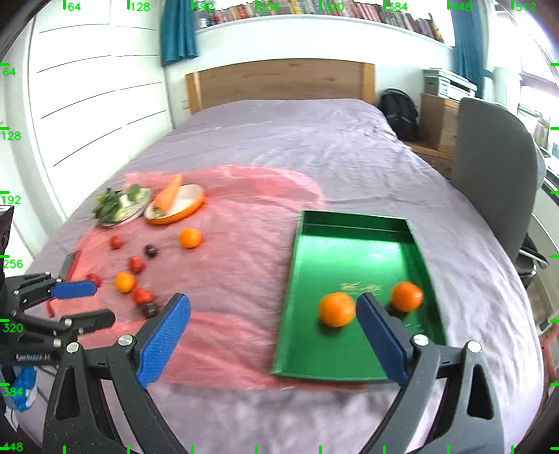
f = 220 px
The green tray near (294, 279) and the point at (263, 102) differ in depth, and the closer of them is the green tray near (294, 279).
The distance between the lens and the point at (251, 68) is 133.0 centimetres.
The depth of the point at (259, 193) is 51.2 centimetres.
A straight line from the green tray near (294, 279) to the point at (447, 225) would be 38.9 centimetres long.
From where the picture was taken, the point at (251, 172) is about 54.0 centimetres away.
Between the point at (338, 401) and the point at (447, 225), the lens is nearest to the point at (338, 401).
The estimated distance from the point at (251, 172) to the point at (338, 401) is 51.9 centimetres.
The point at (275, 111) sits 119.8 centimetres from the camera.
